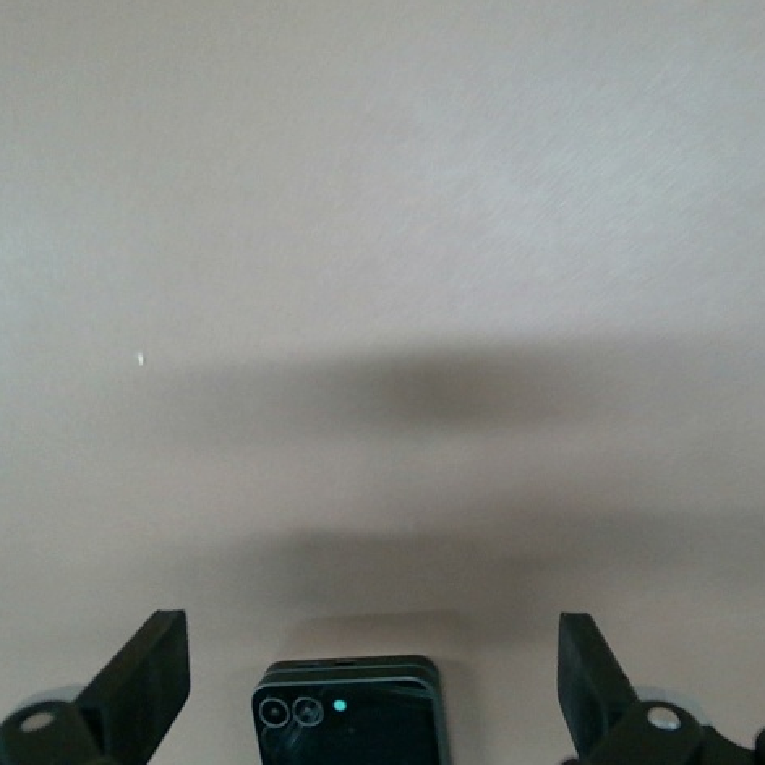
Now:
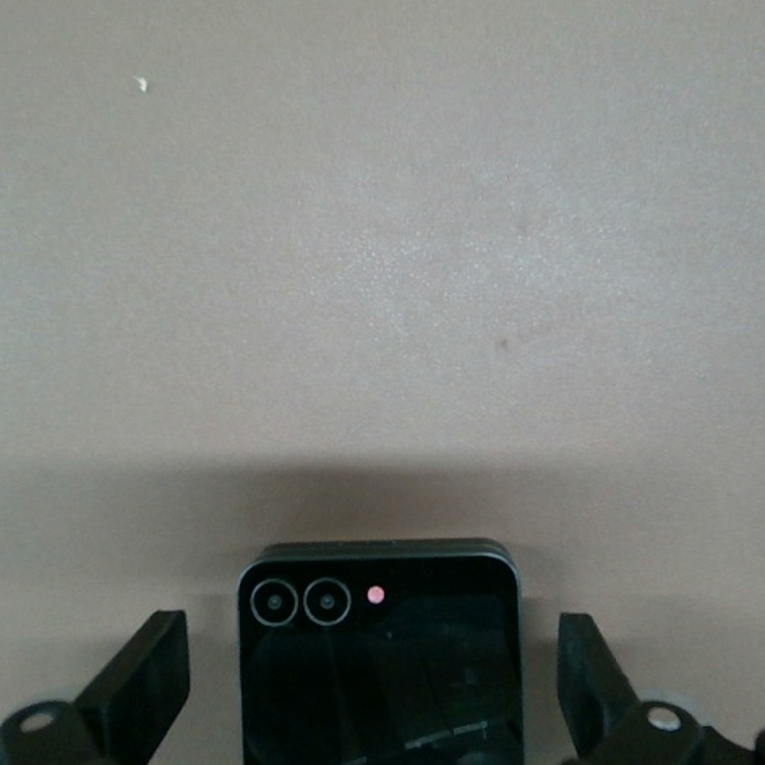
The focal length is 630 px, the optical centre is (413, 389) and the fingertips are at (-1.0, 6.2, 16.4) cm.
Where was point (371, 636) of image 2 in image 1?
[338, 732]
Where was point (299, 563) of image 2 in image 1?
[288, 686]
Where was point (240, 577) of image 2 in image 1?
[251, 696]
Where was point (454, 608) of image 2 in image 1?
[393, 713]
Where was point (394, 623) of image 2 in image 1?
[354, 723]
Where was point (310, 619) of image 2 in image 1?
[298, 723]
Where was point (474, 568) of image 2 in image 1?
[403, 688]
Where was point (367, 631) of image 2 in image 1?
[336, 729]
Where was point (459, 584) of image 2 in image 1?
[394, 698]
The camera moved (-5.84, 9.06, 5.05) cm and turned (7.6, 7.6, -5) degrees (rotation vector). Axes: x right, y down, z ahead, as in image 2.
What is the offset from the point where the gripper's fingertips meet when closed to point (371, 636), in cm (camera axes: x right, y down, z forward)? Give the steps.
In image 1: (338, 732)
Lens distortion: small
With the camera's turn undone = (338, 732) rotated by (-7.6, -7.6, 5) degrees = (203, 849)
Parallax in y = 849 - 636 = 213 px
Pixels from centre = 849 - 389 = 460 px
Depth = (focal length · move down - pixels from centre · move ahead) / parallax = (630 · 9.06 - 460 · 5.05) / 213 = (5707.8 - 2323) / 213 = 3384.8 / 213 = 15.9 cm
Right of the camera = (x - centre x) · depth / focal length = (371 - 413) · 15.9 / 630 = -1.1 cm
Down from the camera = (y - centre y) · depth / focal length = (636 - 389) · 15.9 / 630 = 6.2 cm
Offset = (right, down, depth) - fingertips = (-1.1, 6.2, 15.9) - (-1.0, 6.2, 16.4) = (-0.1, 0.0, -0.5) cm
If I closed now, would that point be between the fingertips? yes
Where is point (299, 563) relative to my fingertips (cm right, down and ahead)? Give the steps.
In image 1: (288, 686)
Lens distortion: small
With the camera's turn undone = (288, 686) rotated by (-7.6, -7.6, 5) degrees = (152, 793)
Parallax in y = 793 - 563 = 230 px
Pixels from centre = 793 - 389 = 404 px
Depth = (focal length · move down - pixels from centre · move ahead) / parallax = (630 · 9.06 - 404 · 5.05) / 230 = (5707.8 - 2040.2) / 230 = 3667.6 / 230 = 15.9 cm
Right of the camera = (x - centre x) · depth / focal length = (299 - 413) · 15.9 / 630 = -2.9 cm
Down from the camera = (y - centre y) · depth / focal length = (563 - 389) · 15.9 / 630 = 4.4 cm
Offset = (right, down, depth) - fingertips = (-2.9, 4.4, 15.9) - (-1.0, 6.2, 16.4) = (-1.9, -1.8, -0.5) cm
If I closed now, would that point be between the fingertips? no
